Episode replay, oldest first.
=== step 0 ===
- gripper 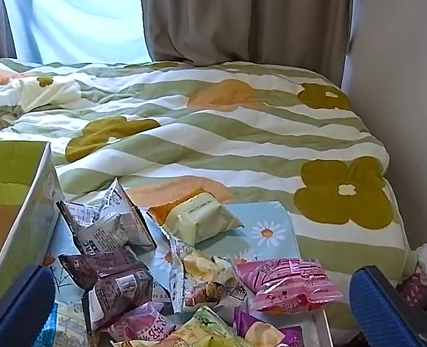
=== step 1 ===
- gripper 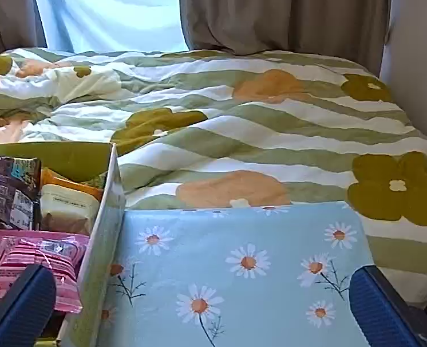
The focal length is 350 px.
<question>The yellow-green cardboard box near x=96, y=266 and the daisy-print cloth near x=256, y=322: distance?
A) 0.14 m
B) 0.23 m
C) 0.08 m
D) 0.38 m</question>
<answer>B) 0.23 m</answer>
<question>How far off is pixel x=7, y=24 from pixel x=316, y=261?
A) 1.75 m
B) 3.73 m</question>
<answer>A) 1.75 m</answer>
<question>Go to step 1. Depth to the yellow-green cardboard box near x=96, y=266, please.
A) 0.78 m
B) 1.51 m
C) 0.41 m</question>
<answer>C) 0.41 m</answer>
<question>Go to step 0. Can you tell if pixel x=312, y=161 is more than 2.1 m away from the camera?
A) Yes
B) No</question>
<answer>B) No</answer>
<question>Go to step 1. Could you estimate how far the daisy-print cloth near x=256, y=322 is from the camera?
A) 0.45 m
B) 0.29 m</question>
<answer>A) 0.45 m</answer>
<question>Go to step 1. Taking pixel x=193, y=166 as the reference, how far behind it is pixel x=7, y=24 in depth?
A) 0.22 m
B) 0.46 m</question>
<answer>B) 0.46 m</answer>
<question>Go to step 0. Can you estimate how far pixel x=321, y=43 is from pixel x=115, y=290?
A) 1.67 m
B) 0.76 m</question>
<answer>A) 1.67 m</answer>
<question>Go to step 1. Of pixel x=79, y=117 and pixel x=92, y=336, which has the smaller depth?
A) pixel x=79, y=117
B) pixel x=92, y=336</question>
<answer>B) pixel x=92, y=336</answer>
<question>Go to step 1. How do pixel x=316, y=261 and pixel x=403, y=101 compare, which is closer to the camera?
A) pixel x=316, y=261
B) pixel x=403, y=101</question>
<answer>A) pixel x=316, y=261</answer>
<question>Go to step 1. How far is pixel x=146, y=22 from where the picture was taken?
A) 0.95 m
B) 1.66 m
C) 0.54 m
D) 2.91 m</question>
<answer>B) 1.66 m</answer>
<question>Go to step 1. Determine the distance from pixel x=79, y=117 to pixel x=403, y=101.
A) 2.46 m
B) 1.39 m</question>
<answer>B) 1.39 m</answer>
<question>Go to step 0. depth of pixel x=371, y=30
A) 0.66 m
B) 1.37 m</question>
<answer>B) 1.37 m</answer>
